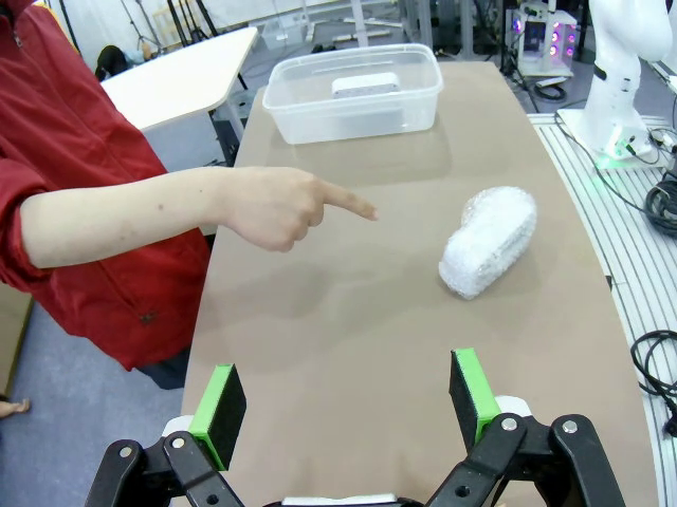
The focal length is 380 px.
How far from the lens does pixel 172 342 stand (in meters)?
0.682

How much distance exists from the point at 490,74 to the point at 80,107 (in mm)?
845

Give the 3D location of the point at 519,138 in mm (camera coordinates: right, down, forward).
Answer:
(338, -228, 649)

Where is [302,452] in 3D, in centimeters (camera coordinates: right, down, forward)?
(-4.5, 22.5, 40.8)

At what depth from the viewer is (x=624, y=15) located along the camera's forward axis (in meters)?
0.464

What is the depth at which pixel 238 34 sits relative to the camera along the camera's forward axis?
1233mm

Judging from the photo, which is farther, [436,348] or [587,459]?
[436,348]

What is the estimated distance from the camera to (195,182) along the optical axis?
0.364 meters

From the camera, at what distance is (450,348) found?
45.3cm

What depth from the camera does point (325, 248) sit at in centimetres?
57.2

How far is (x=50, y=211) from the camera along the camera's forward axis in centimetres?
33.8

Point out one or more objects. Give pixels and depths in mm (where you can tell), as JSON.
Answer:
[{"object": "bare white clock", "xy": [366, 83], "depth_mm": 690}, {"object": "clear tub", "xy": [286, 106]}, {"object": "wrists", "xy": [215, 199], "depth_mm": 366}]

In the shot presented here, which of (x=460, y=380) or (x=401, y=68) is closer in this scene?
(x=460, y=380)

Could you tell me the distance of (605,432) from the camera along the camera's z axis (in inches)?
13.69

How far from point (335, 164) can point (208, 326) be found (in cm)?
35.8

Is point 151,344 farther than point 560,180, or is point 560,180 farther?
point 151,344

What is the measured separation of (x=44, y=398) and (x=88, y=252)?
1.808m

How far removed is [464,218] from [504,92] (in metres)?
0.434
